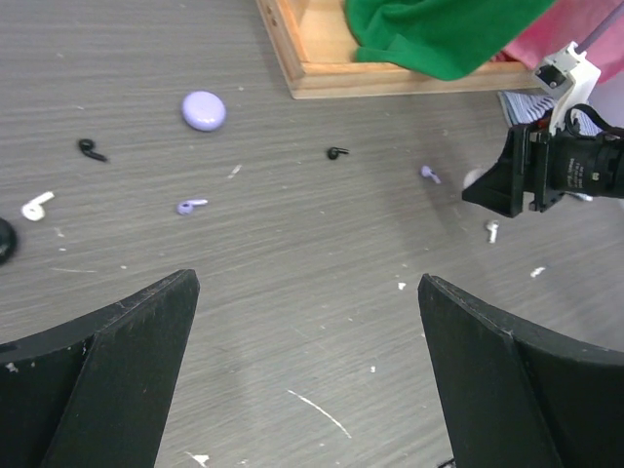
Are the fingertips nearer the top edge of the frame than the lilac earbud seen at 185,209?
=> No.
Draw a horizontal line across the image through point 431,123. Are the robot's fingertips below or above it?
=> In the image, the robot's fingertips are below point 431,123.
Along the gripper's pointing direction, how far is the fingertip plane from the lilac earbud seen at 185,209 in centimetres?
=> 19.0 centimetres in the pointing direction.
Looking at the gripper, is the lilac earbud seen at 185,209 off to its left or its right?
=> That's left.
